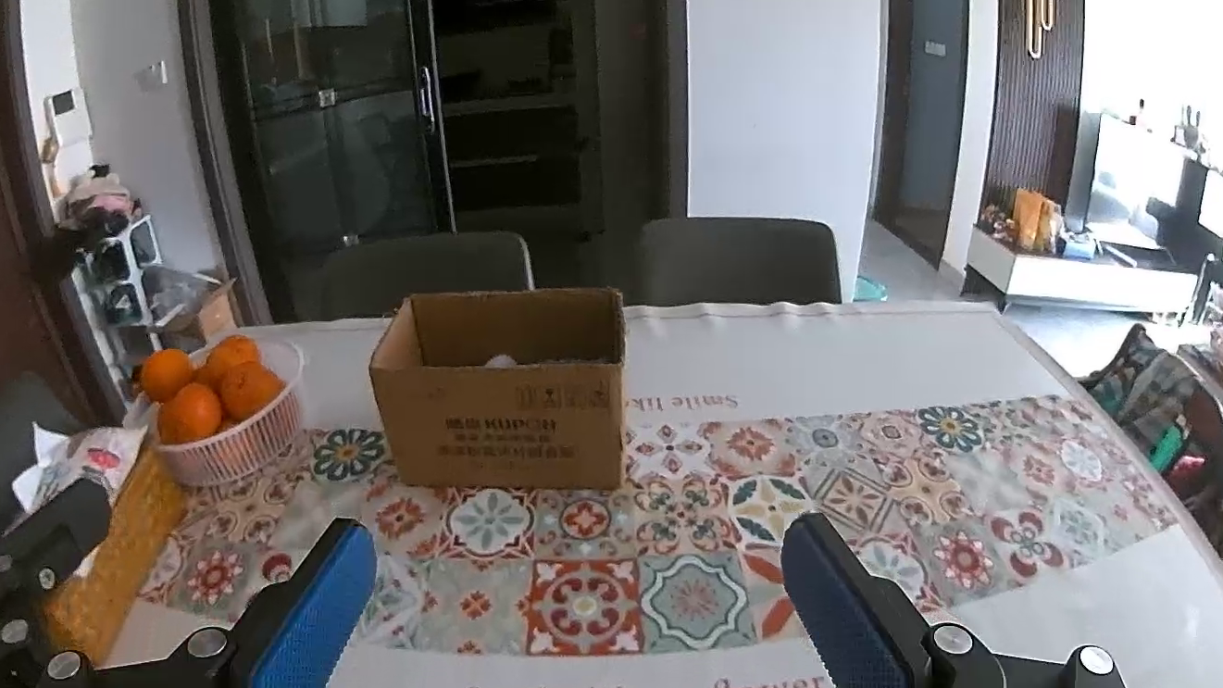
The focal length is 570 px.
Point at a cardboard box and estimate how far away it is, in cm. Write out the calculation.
Pixel: (539, 423)
Edges: (373, 386), (621, 389)
Size in pixels = √((621 − 373)² + (389 − 386)²) = 248 px
Real size ≈ 22.8 cm
Distance = focal length × real size / size in pixels = 570 × 22.8 / 248 = 52.4 cm
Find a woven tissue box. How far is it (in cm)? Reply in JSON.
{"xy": [143, 523], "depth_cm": 46.2}
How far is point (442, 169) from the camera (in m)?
1.681
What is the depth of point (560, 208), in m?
1.994
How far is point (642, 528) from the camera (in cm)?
51.8
